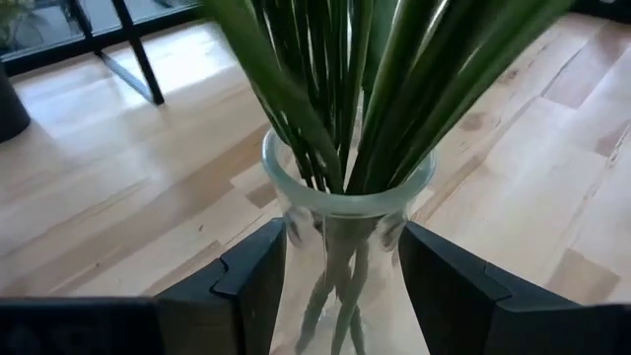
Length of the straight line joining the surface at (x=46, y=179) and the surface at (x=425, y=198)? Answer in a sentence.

The vector from the surface at (x=46, y=179) to the surface at (x=425, y=198) has a length of 32.3 cm.

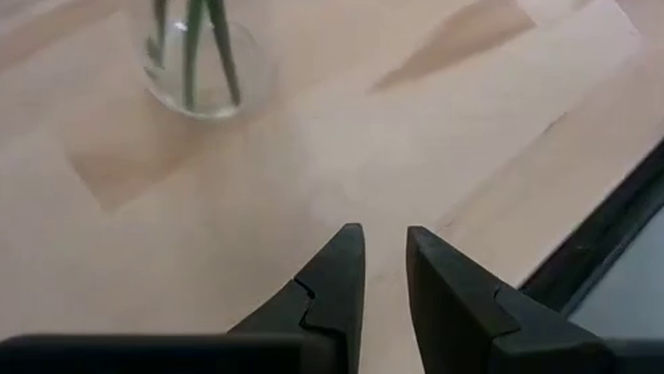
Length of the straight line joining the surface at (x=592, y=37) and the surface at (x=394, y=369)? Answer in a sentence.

The vector from the surface at (x=592, y=37) to the surface at (x=394, y=369) has a length of 22.9 cm.

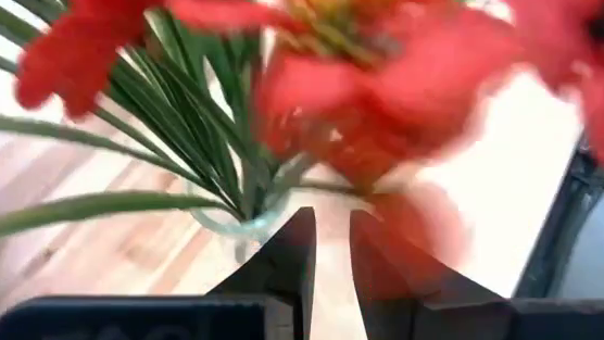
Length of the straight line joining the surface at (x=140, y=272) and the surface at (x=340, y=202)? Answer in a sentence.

The vector from the surface at (x=140, y=272) to the surface at (x=340, y=202) has a length of 16.4 cm.

